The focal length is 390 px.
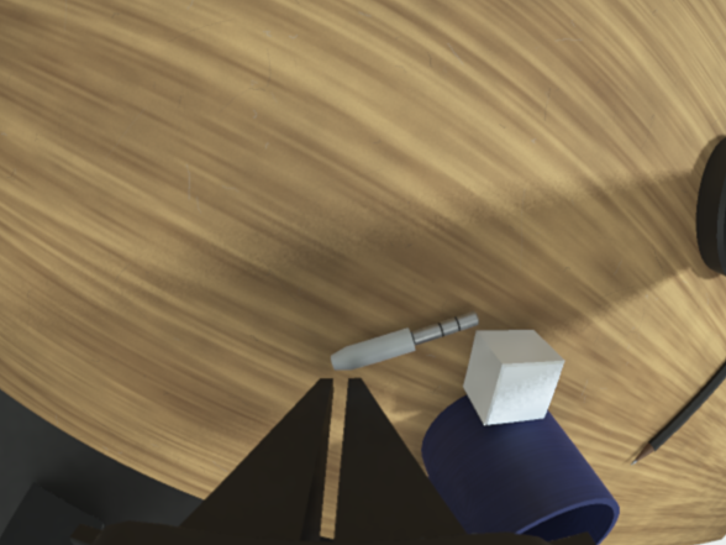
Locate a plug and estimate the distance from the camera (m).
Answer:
[398,342], 0.156 m

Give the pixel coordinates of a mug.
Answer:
(515,476)

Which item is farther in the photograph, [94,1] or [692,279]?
[692,279]

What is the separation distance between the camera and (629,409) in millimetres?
206

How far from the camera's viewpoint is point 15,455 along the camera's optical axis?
49.79 inches

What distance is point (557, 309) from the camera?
171mm

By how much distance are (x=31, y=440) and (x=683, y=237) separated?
2.21 m

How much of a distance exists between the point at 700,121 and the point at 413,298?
19.3 centimetres

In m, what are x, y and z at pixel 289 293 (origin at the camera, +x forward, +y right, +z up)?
(0.154, -0.030, -0.008)

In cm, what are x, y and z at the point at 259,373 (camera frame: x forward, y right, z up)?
(16.5, -4.6, -4.5)

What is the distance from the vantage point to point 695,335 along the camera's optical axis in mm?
195

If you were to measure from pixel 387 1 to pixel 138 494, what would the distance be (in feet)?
6.52

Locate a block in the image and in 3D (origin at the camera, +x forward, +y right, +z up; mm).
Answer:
[511,375], at (142, 59, -41)

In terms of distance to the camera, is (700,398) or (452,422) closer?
(452,422)

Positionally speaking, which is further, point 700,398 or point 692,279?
point 700,398

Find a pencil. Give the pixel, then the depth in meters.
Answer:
(692,405), 0.211 meters

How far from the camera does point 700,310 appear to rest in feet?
0.62

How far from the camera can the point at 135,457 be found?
0.18 m

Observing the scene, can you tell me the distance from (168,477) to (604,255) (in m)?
0.26

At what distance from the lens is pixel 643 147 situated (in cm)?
14.9

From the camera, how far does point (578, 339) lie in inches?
7.05
